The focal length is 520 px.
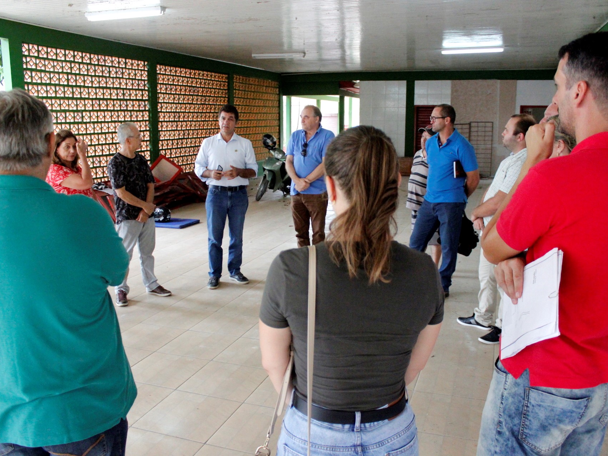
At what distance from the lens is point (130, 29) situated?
781 cm

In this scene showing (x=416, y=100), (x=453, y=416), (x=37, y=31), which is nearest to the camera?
(x=453, y=416)

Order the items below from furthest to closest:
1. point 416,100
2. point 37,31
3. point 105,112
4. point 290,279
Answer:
point 416,100 > point 105,112 > point 37,31 > point 290,279

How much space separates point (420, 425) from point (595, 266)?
1.76 meters

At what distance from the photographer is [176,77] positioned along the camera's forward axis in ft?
35.4

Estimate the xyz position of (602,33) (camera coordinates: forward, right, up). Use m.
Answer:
(1.23, 0.70, 0.46)

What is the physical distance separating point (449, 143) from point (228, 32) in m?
5.13

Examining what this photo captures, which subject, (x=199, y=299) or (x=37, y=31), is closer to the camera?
(x=199, y=299)

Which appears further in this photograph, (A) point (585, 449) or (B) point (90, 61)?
(B) point (90, 61)

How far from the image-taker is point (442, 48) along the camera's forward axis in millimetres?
10126

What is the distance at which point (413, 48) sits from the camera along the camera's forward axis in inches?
401

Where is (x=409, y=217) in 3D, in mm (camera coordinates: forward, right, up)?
(8946, 1799, 186)

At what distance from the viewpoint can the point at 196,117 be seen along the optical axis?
1158 cm

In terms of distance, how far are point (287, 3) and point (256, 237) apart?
10.0 ft

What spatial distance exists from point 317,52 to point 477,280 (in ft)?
22.5

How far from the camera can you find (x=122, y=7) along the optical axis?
6.28m

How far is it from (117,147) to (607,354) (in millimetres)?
8899

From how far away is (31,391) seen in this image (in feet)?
4.34

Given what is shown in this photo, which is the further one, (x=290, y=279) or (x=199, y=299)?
(x=199, y=299)

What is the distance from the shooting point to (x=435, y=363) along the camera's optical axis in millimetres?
3485

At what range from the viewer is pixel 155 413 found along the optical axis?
289 cm

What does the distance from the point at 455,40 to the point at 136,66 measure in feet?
18.7

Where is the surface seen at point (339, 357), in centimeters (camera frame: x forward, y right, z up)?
(125, 9, -31)
